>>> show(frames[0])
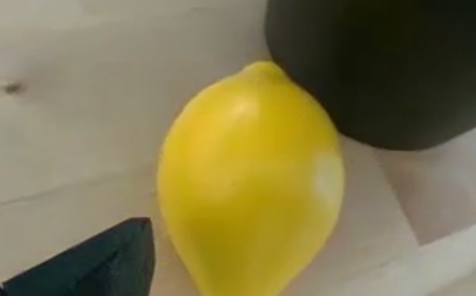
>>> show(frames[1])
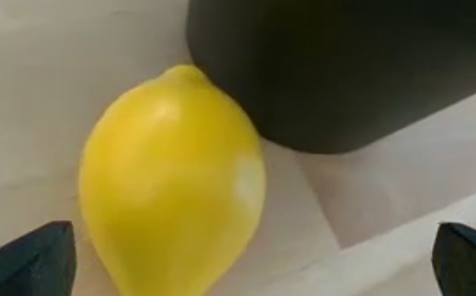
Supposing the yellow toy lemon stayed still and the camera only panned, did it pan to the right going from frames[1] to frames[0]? no
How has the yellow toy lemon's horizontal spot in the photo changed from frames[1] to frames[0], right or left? right
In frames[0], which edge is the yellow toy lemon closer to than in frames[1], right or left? right
